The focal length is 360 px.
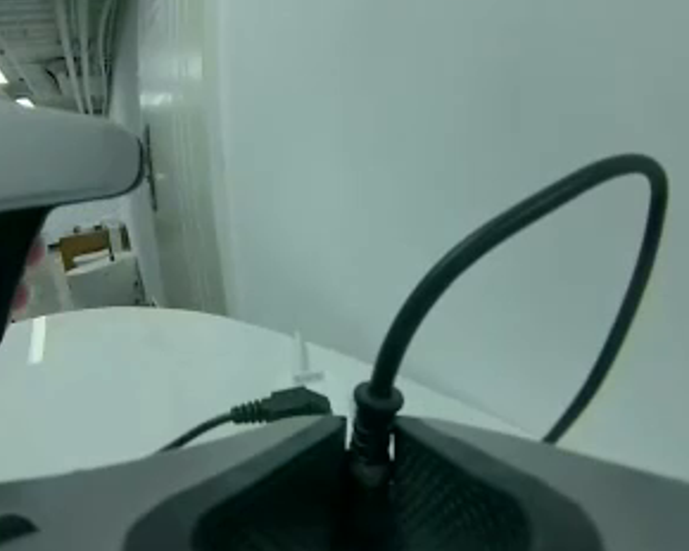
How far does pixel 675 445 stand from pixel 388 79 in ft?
1.086

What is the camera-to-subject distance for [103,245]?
355.4 centimetres

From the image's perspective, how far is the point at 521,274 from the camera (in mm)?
222

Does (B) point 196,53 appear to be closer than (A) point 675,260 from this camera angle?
No

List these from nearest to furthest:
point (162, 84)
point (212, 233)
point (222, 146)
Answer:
1. point (222, 146)
2. point (212, 233)
3. point (162, 84)

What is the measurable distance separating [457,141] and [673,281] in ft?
0.532

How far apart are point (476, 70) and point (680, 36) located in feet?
0.407

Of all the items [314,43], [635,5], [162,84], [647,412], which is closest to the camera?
[635,5]

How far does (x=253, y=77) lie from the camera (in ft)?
1.484

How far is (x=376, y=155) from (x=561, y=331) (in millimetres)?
204

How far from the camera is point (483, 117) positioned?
21.2cm

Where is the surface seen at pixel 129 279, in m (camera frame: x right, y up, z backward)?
(-1.902, -0.055, -2.968)

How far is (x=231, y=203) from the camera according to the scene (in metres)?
0.614

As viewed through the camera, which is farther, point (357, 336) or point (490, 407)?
point (357, 336)

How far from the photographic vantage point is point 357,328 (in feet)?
1.289

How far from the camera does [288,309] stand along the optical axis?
523 mm

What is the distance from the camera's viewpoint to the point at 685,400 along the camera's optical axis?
0.149 meters

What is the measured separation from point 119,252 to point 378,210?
3.664 m

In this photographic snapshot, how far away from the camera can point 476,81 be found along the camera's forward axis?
8.18 inches

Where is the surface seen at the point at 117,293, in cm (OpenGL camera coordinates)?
(-201.6, -18.3, -295.6)

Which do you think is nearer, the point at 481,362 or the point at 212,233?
the point at 481,362

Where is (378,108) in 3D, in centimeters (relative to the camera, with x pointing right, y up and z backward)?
(2.8, 14.2, -28.4)

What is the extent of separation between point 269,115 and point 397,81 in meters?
0.233
